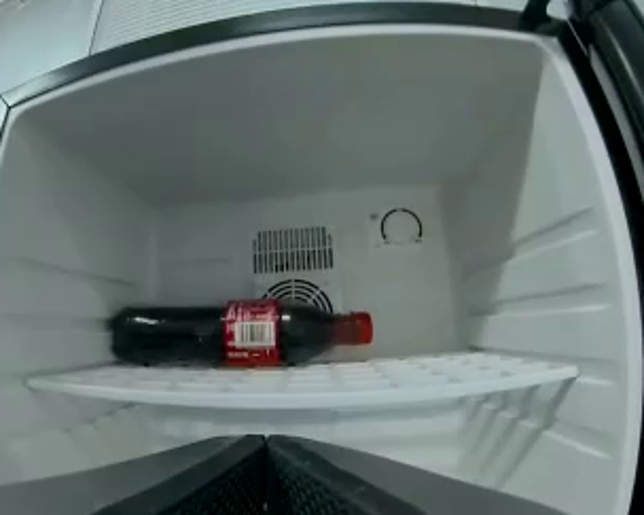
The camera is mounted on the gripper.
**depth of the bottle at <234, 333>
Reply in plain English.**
The camera is separated from the bottle at <234, 333> by 25.1 cm.

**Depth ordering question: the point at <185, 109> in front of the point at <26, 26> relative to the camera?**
yes

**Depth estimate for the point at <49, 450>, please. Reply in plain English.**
The point at <49, 450> appears at a camera distance of 16.1 cm.

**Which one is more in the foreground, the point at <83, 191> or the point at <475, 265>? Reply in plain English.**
Weighing the point at <83, 191> against the point at <475, 265> for camera distance, the nearer is the point at <83, 191>.

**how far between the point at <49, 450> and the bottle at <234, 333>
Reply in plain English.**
From the point at <49, 450> to the bottle at <234, 333> it is 17.5 cm.

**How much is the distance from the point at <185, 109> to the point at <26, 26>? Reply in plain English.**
A straight line from the point at <185, 109> to the point at <26, 26> would be 142.9 cm long.

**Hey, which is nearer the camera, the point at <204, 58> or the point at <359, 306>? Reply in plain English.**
Looking at the point at <204, 58> and the point at <359, 306>, the camera sits closer to the point at <204, 58>.

